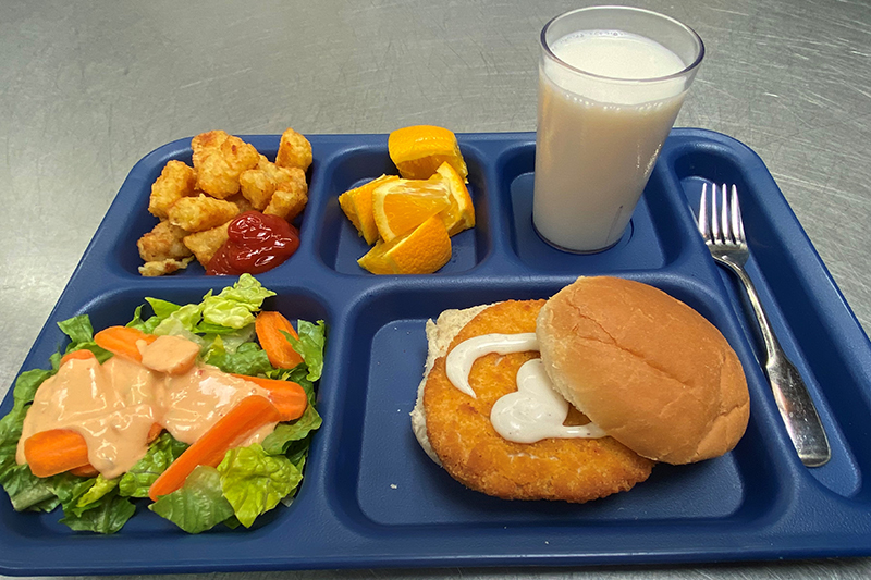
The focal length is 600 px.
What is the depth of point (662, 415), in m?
0.229
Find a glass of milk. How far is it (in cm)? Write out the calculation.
Pixel: (604, 118)
Edges: (567, 250), (637, 9)
Span in the image = sqrt((637 - 567)**2 + (250 - 9)**2) = 251 px
Physical span ~ 11.7 cm
Distance from the camera = focal length * physical span / span in the image = 600 * 11.7 / 251 = 28.0 cm
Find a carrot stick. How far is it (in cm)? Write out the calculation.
Pixel: (216, 442)
Edges: (148, 495), (269, 402)
Span in the image = sqrt((269 - 148)**2 + (495 - 402)**2) = 153 px
Physical span ~ 6.3 cm
Distance from the camera = focal length * physical span / span in the image = 600 * 6.3 / 153 = 24.7 cm
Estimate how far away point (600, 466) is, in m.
0.241
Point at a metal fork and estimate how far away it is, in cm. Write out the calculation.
Pixel: (776, 359)
Edges: (707, 185), (818, 466)
Span in the image = sqrt((818 - 707)**2 + (466 - 185)**2) = 302 px
Physical span ~ 14.0 cm
Distance from the camera = focal length * physical span / span in the image = 600 * 14.0 / 302 = 27.8 cm
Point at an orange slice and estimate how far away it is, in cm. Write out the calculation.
Pixel: (412, 251)
Edges: (362, 267), (450, 238)
Span in the image = sqrt((450 - 362)**2 + (267 - 238)**2) = 93 px
Physical span ~ 4.9 cm
Distance from the camera = focal length * physical span / span in the image = 600 * 4.9 / 93 = 31.6 cm
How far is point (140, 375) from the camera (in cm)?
25.8
